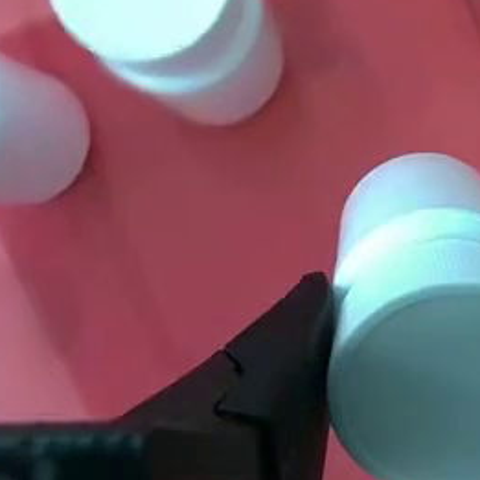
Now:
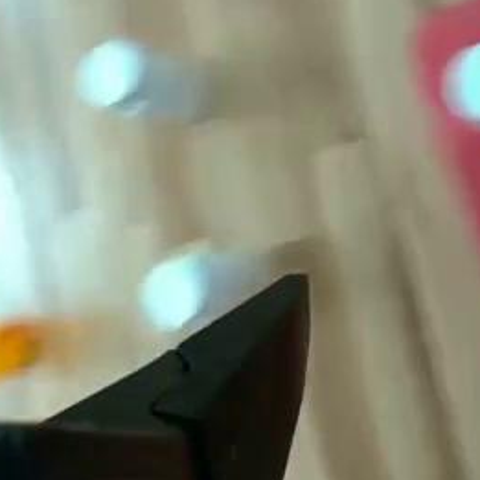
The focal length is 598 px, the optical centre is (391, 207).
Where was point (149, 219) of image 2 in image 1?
out of view
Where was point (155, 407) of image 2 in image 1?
on the gripper
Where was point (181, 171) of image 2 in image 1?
out of view
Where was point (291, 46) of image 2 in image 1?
out of view
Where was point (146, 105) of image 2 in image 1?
out of view
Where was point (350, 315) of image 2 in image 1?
out of view
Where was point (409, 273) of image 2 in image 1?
out of view
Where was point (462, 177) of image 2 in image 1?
out of view
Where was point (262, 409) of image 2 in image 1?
on the gripper
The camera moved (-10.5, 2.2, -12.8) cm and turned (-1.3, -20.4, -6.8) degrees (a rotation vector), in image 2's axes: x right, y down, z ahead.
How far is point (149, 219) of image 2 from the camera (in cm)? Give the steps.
Same point in image 1: out of view, so can't triangulate
Depth by eye ≈ 40.5 cm
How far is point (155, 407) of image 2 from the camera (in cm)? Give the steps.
Same point in image 1: it moves with the camera, so can't triangulate
Depth by eye ≈ 6.0 cm
